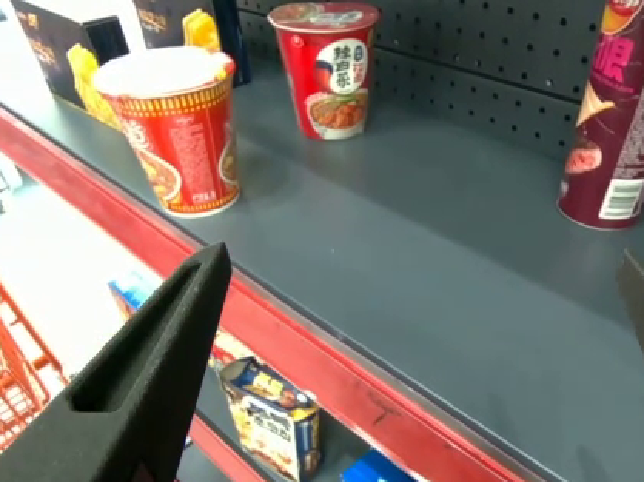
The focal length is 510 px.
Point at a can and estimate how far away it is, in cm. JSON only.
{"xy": [165, 85], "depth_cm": 36.6}
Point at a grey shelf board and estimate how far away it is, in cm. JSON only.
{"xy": [395, 225], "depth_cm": 43.8}
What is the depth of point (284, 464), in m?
0.63
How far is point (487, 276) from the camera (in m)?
0.39
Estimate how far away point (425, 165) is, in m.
0.51
